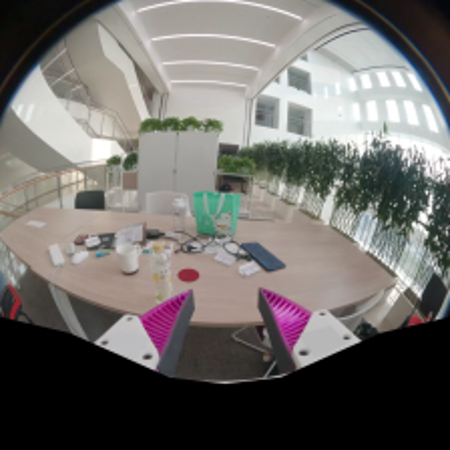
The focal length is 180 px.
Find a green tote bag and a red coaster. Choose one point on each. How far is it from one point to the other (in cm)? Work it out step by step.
Green tote bag: at (217, 211), depth ≈ 100.1 cm
Red coaster: at (189, 272), depth ≈ 69.4 cm
Gap across the image ≈ 28.6 cm
Depth gap = 100.1 - 69.4 = 30.7 cm
Distance = sqrt(gap across the image^2 + depth gap^2) = sqrt(28.6^2 + 30.7^2) = 42.0 cm
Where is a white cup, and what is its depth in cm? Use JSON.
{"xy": [131, 256], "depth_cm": 58.9}
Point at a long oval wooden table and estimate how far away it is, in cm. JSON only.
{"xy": [302, 246], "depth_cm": 101.4}
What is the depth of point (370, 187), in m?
1.64
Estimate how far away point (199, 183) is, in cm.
323.0
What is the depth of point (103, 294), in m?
0.47
